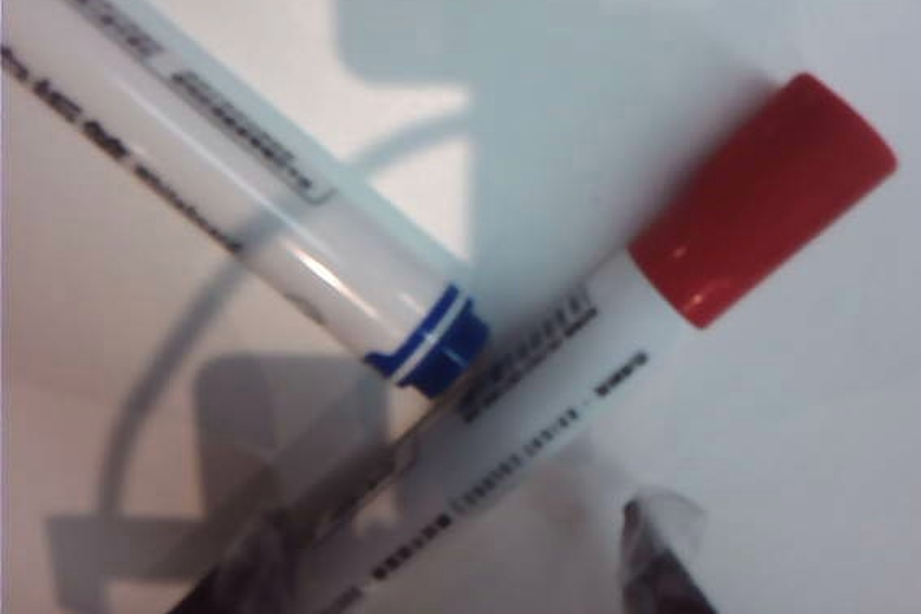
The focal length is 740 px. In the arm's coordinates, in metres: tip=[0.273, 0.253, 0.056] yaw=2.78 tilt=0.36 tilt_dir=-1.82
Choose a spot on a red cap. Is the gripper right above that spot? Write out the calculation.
Red cap: pixel (807, 157)
Spot straight below the gripper: (465, 489)
Error right in the picture: about 0.042 m
Error up in the picture: about 0.046 m
Picture right, in the arm's axes = (cos(yaw), sin(yaw)) = (cos(2.78), sin(2.78)) = (-0.935, 0.354)
Picture up, in the arm's axes = (-sin(yaw), cos(yaw)) = (-0.354, -0.935)
Move = error right * picture right + error up * picture up = 0.042 * (-0.935, 0.354) + 0.046 * (-0.354, -0.935) = (-0.056, -0.028) m
Goal = tip + move = (0.273, 0.253) + (-0.056, -0.028) = (0.217, 0.225) m
Distance to move = sqrt((-0.056)^2 + (-0.028)^2) = 0.063 m
Lined up (within 0.02 m)? 0.063 >= 0.02, so no
